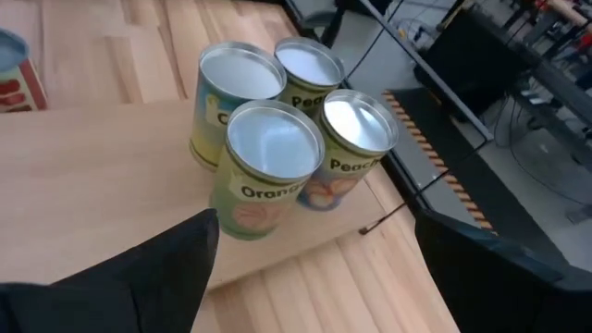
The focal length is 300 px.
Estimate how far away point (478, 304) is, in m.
0.076
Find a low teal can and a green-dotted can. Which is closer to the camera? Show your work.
Low teal can: at (241, 77), depth ≈ 22.9 cm
Green-dotted can: at (272, 155), depth ≈ 19.5 cm
Comparison: 19.5 < 22.9
Answer: green-dotted can
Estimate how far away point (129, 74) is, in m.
0.372
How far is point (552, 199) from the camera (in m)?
2.135
